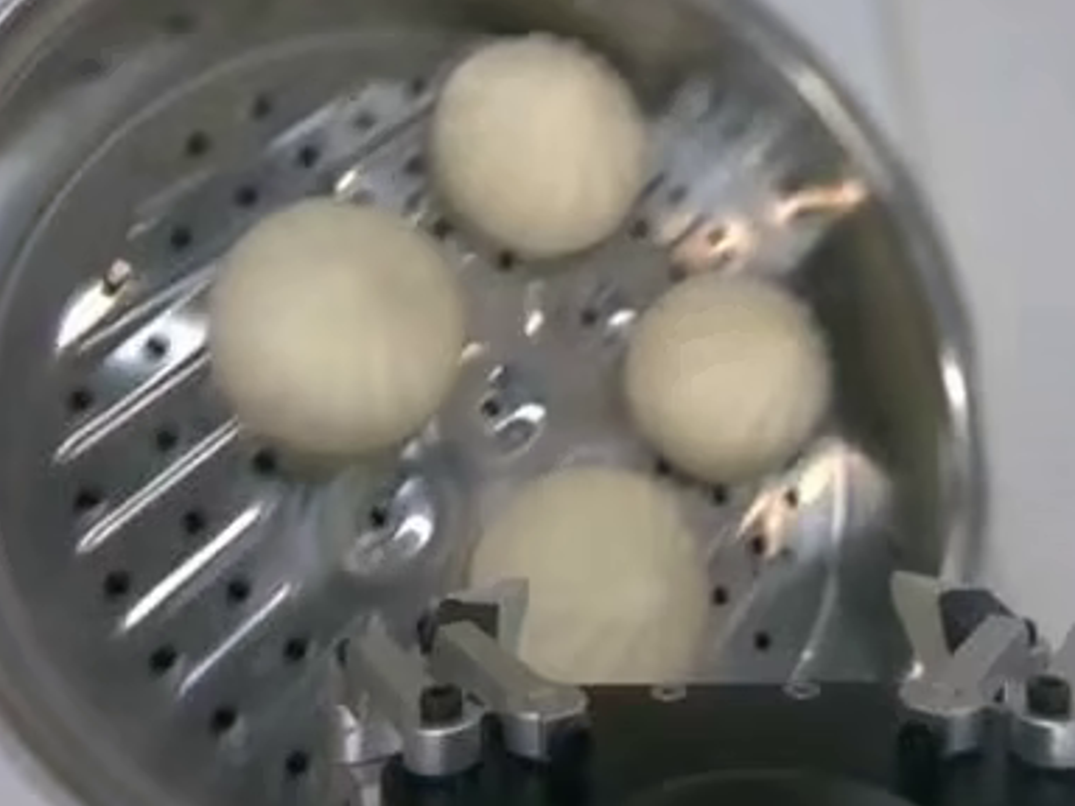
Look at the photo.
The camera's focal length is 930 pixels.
will need to grip the baozi, how wide is it

Something like 2.7 in.

At what distance from the camera does the baozi appear?

Its depth is about 9.8 in.

